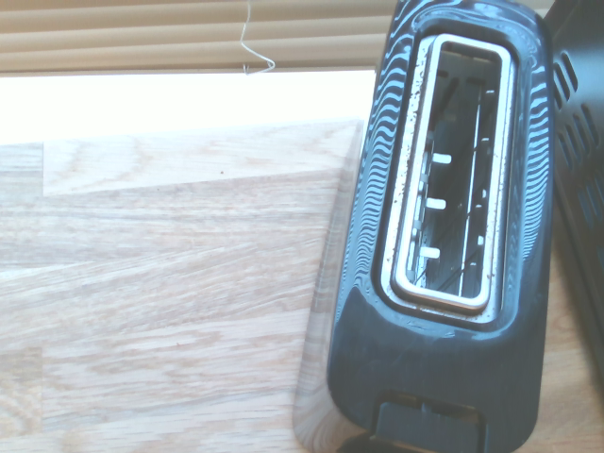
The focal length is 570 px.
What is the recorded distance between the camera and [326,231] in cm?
37.4

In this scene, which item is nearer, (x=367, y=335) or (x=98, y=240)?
(x=367, y=335)

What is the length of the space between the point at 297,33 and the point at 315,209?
14.1 centimetres

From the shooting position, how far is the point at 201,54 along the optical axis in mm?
426

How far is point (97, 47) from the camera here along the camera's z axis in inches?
16.64

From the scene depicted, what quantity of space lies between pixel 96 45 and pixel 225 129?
12.2 cm

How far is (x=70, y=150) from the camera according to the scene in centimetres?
37.4

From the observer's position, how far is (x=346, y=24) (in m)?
0.43

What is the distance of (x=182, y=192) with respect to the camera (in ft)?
1.23

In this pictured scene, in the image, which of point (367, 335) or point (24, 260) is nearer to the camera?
point (367, 335)

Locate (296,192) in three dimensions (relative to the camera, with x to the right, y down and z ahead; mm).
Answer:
(-4, -19, 381)

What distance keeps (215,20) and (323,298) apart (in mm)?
226

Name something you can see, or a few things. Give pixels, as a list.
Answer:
- toaster (453, 237)

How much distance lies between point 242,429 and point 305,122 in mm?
205

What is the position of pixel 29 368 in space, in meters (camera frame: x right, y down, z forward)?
(-0.151, 0.082, 0.319)

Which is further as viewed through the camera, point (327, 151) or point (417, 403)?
point (327, 151)

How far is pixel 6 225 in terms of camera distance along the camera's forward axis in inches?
13.67

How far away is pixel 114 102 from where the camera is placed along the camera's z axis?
39.6 centimetres
